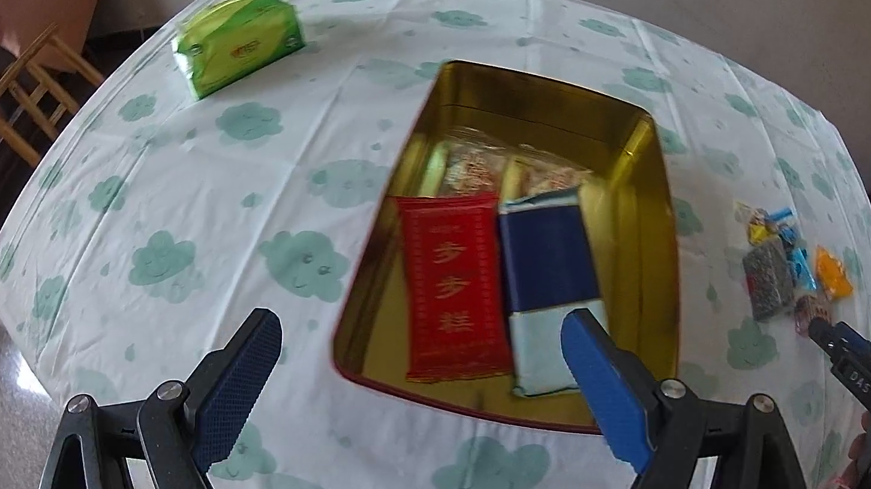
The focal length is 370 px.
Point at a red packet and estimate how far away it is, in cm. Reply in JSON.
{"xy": [452, 264], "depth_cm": 20.2}
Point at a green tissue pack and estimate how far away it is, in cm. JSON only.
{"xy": [239, 34], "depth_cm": 31.0}
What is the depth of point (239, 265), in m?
0.228
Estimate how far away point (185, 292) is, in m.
0.215
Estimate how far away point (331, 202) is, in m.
0.256
